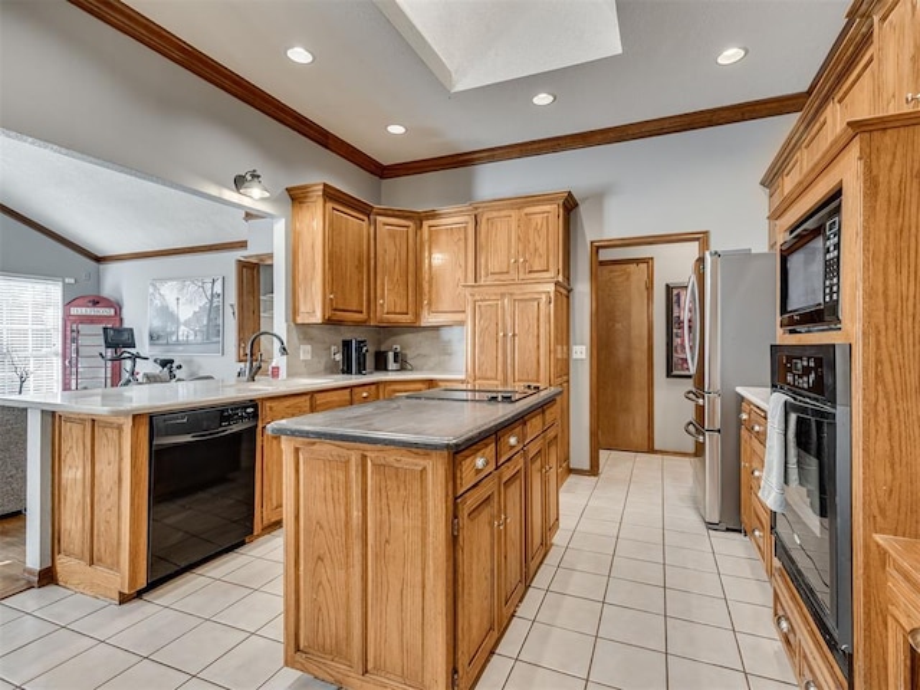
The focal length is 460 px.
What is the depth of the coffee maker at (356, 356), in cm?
430.9
